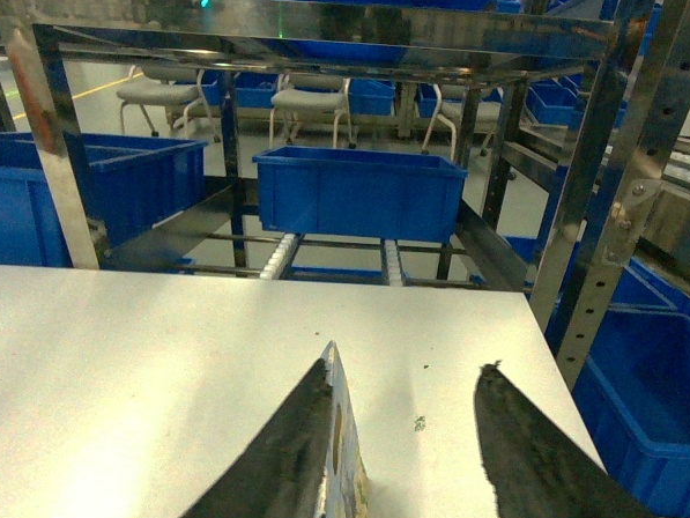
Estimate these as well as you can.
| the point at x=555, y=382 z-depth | 495 mm |
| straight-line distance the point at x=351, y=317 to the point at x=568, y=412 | 268 mm |
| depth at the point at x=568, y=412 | 456 mm |
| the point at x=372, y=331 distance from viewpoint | 568 mm |
